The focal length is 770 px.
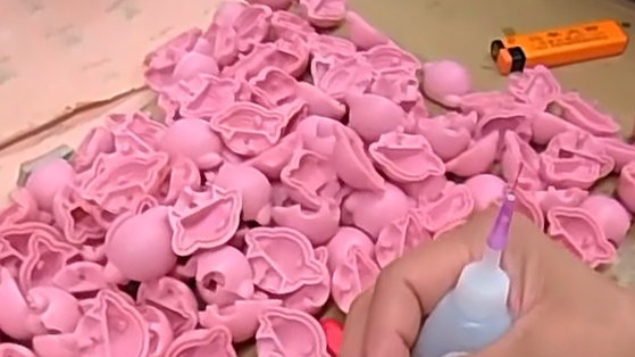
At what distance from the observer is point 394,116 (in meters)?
0.38

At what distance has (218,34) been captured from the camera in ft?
1.47

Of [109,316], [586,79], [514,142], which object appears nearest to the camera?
[109,316]

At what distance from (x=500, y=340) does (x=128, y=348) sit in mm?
149

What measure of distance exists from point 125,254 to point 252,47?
0.17 m

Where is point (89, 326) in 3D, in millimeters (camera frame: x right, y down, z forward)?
(-87, 57, 299)

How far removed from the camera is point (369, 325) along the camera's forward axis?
256mm

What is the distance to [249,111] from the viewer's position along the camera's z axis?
379mm

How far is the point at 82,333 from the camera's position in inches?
11.70

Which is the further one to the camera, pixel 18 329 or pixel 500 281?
pixel 18 329

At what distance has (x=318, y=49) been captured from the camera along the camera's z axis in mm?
442

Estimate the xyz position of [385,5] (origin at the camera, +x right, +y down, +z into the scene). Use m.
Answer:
(0.045, -0.115, 0.511)

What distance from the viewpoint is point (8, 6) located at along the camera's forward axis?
19.41 inches

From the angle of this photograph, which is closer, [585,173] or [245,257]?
[245,257]

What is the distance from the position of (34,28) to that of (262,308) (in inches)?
10.26

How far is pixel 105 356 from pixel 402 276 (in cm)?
12.2

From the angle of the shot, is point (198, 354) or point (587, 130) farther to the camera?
point (587, 130)

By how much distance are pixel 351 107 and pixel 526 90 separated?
0.11 meters

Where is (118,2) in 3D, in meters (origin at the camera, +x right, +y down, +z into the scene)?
(-0.127, -0.112, 0.500)

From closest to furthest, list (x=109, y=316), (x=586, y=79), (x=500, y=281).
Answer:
(x=500, y=281), (x=109, y=316), (x=586, y=79)

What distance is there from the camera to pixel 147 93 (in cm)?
43.9

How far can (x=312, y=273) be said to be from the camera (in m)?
0.34

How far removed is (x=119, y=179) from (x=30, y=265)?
5.2cm
